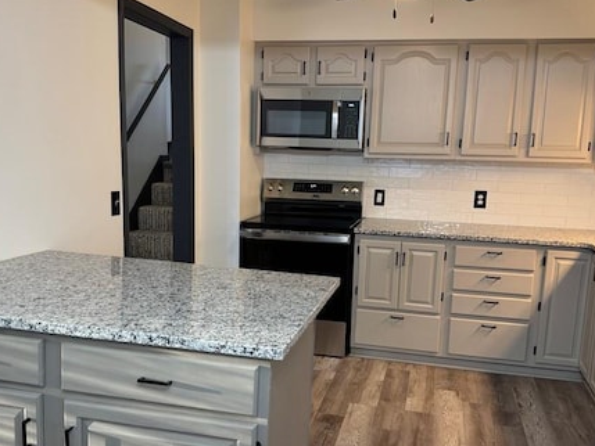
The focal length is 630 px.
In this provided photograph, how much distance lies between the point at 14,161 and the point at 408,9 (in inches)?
108

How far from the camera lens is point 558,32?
3975mm

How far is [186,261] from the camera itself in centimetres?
401

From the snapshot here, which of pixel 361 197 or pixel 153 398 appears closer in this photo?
pixel 153 398

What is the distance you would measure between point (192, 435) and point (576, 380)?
301 centimetres

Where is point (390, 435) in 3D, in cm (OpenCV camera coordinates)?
(45, 104, 300)

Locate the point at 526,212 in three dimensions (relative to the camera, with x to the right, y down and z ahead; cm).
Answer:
(158, -7, 436)

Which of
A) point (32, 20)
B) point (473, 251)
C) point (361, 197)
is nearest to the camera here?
point (32, 20)

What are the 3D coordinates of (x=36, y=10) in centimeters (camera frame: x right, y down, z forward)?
(-102, -83, 250)

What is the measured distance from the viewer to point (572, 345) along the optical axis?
3762 mm

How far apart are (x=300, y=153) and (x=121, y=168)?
1.72 metres

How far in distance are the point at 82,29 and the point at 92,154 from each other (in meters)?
0.55

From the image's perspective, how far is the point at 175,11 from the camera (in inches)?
147

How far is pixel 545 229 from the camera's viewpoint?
4.28 meters

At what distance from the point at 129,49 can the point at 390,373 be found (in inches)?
137

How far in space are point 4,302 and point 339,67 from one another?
9.95ft

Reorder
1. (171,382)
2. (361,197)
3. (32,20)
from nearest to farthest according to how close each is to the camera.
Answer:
(171,382), (32,20), (361,197)

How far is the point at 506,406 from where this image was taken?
3.41 metres

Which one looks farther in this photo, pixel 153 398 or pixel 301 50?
pixel 301 50

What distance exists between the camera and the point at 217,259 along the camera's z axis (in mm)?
4226

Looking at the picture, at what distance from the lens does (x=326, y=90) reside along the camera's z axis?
4273 millimetres

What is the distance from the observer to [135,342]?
155 cm

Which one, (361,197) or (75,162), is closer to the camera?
(75,162)
